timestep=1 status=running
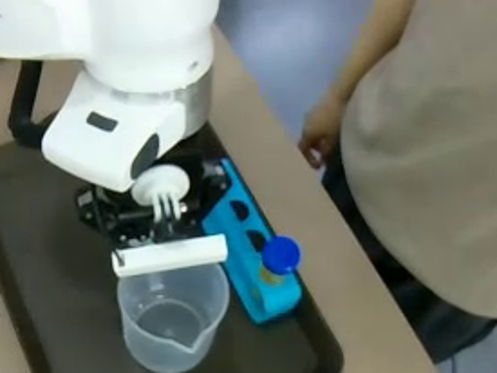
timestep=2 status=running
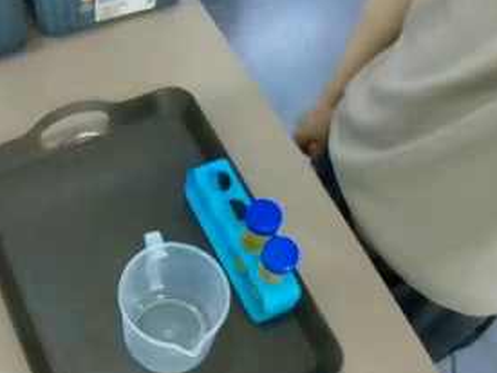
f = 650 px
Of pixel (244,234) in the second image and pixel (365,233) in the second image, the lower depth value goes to pixel (244,234) in the second image.
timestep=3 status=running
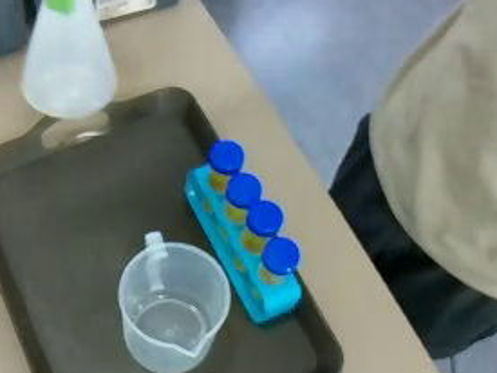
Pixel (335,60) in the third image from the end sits 2135 millimeters from the camera.
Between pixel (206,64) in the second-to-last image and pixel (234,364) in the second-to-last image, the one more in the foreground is pixel (234,364) in the second-to-last image.
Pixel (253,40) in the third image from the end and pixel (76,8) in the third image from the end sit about 1809 millimeters from each other.
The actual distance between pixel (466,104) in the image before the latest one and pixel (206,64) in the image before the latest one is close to 358 millimeters.
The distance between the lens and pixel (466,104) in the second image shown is 606 millimeters.
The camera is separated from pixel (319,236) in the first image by 730 millimeters.
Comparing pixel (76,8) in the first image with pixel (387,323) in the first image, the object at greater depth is pixel (387,323) in the first image.
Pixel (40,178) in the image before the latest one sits 715 millimeters from the camera.
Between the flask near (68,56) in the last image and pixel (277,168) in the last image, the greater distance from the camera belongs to pixel (277,168) in the last image.
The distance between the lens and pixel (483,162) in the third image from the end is 628 millimeters.
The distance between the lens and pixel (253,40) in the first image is 2118 millimeters.
